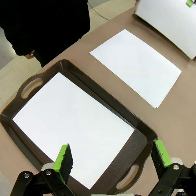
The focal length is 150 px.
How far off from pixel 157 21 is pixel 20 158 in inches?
27.46

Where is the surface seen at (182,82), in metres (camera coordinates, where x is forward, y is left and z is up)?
(0.501, -0.320, 0.061)

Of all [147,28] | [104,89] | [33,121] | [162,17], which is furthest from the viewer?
[147,28]

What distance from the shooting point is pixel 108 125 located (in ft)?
1.340

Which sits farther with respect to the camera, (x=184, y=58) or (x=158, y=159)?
(x=184, y=58)

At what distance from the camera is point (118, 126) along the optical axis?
41.0cm

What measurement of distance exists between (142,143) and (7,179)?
414 millimetres

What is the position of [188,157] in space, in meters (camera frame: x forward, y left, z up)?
(0.389, -0.290, -0.191)

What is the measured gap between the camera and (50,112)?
411mm

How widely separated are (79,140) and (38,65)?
4.357ft

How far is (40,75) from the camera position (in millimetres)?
434

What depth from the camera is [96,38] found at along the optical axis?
1.797ft

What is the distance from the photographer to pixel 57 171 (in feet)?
0.323

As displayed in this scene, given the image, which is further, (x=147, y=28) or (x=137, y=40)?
(x=147, y=28)

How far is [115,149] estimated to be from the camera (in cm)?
38.4

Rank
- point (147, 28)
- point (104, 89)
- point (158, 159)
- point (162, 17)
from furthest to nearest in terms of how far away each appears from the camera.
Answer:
point (147, 28), point (162, 17), point (104, 89), point (158, 159)

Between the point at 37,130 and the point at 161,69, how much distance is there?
1.544 ft

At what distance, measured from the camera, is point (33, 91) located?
43.2cm

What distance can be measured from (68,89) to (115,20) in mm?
399

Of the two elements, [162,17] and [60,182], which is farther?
[162,17]

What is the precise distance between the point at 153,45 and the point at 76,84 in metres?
0.358

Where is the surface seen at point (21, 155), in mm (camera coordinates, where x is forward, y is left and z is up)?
(359, 219, -161)

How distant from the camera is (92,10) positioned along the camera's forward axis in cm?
205.5
